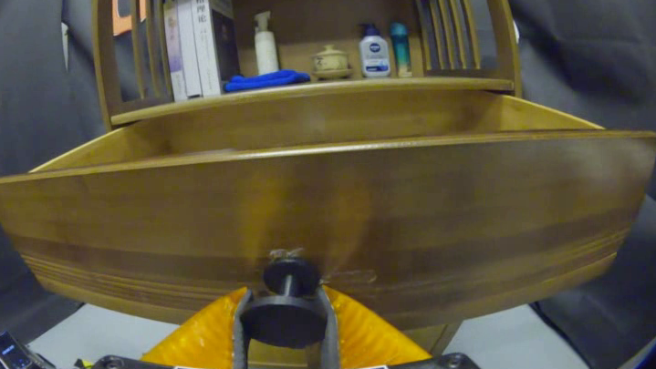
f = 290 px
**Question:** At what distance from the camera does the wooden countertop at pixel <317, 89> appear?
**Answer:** 30 centimetres, roughly.

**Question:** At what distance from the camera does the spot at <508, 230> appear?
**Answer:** 14 centimetres, roughly.

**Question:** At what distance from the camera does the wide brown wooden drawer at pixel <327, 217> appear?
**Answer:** 13 centimetres, roughly.

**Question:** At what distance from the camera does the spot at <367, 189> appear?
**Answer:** 12 centimetres, roughly.

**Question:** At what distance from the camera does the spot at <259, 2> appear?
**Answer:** 53 centimetres, roughly.

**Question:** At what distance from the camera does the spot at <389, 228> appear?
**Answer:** 13 centimetres, roughly.

